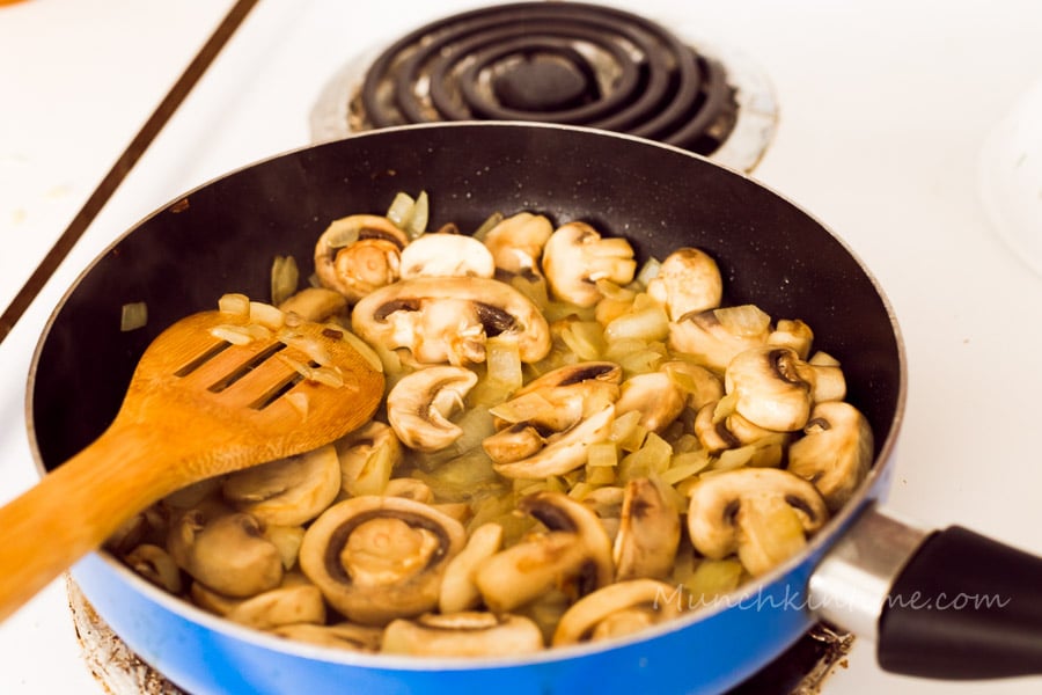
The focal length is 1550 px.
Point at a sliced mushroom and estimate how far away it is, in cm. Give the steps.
Location: (452, 317)
Endpoints: (352, 315), (549, 327)
Size in pixels = sqrt((549 - 352)**2 + (327 - 315)**2) = 197 px
Real size ~ 6.8 cm
Distance = focal length * real size / size in pixels = 1550 * 6.8 / 197 = 53.5 cm
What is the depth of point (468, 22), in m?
0.683
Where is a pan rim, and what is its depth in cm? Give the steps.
Location: (545, 656)
Endpoints: (31, 440), (893, 447)
Size in pixels = sqrt((893 - 31)**2 + (447 - 440)**2) = 862 px
Real size ~ 21.6 cm
Distance = focal length * real size / size in pixels = 1550 * 21.6 / 862 = 38.8 cm
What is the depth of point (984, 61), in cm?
66.6
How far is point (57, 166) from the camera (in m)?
0.625
